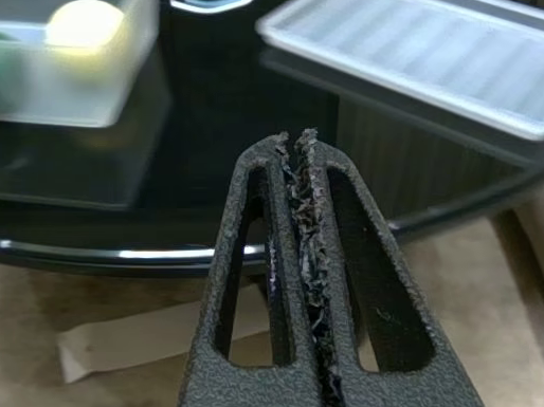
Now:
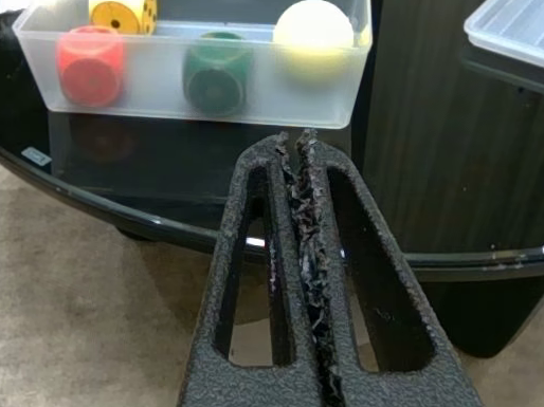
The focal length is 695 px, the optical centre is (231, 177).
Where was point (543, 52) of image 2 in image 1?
[336, 53]
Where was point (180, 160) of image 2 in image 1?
out of view
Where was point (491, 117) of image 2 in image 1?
[260, 117]
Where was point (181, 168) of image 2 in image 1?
out of view
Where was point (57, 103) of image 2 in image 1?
out of view
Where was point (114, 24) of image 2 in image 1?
out of view
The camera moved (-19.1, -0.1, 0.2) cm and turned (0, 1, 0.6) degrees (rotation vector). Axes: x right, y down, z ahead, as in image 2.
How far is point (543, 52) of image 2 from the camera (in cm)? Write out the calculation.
Same point in image 1: (336, 53)
Lens distortion: small
Without the rotation = (336, 53) rotated by (0, -1, -0.6) degrees = (322, 52)
Parallax in x = 322 − 543 = -221 px
Pixels from centre = 322 − 231 = 91 px
Depth = (focal length × move right − pixels from centre × move ahead) ÷ parallax = (695 × (-19.1) − 91 × 0.2) ÷ (-221) = (-13274.5 − 18.2) ÷ (-221) = -13292.7 ÷ (-221) = 60.1 cm
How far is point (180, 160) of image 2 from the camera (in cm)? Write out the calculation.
Same point in image 1: out of view, so can't triangulate
Depth by eye ≈ 50.9 cm
